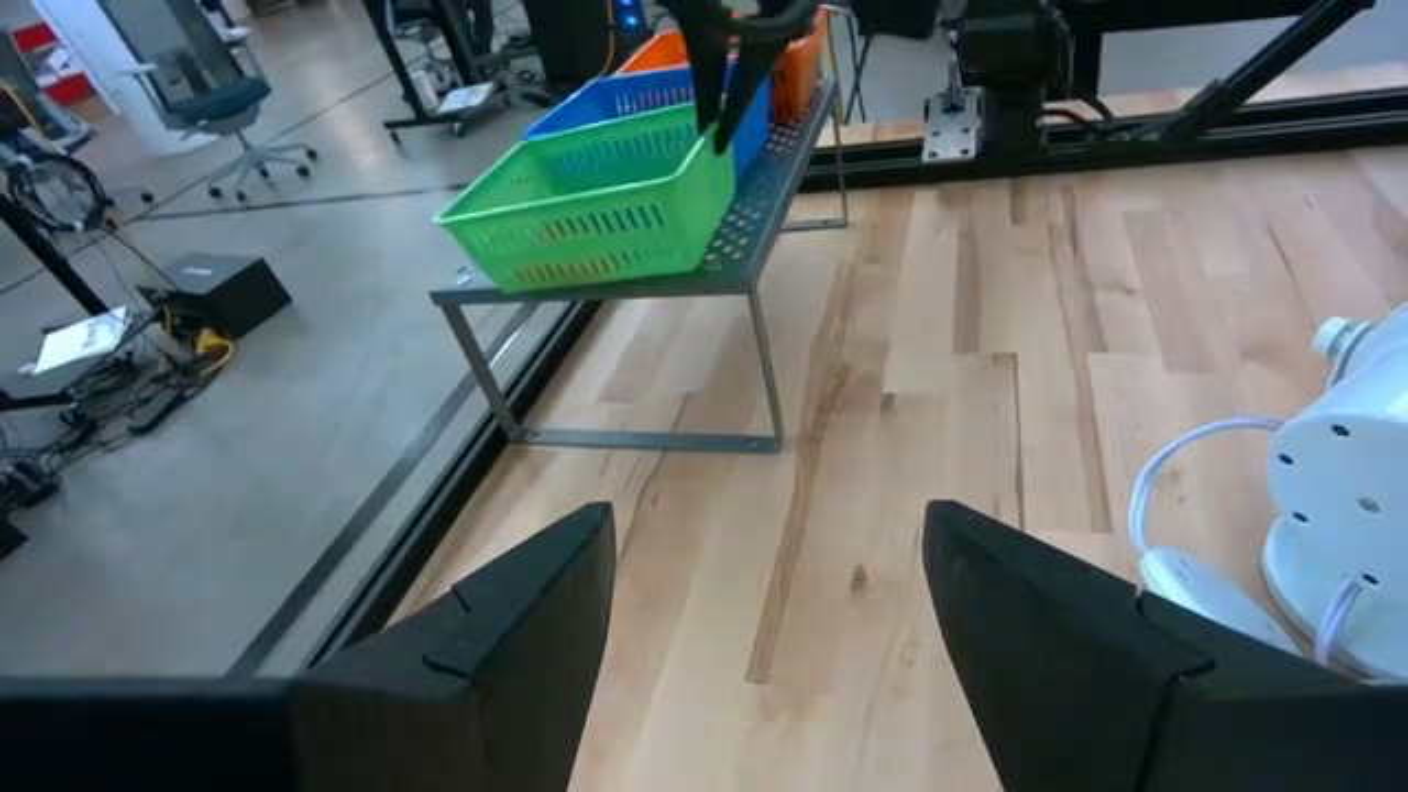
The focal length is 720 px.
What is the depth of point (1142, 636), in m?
0.07
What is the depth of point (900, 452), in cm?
44.6
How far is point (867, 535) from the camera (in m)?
0.40
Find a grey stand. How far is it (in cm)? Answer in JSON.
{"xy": [740, 245], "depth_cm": 41.1}
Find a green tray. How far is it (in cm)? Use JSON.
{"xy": [599, 205], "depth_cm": 37.4}
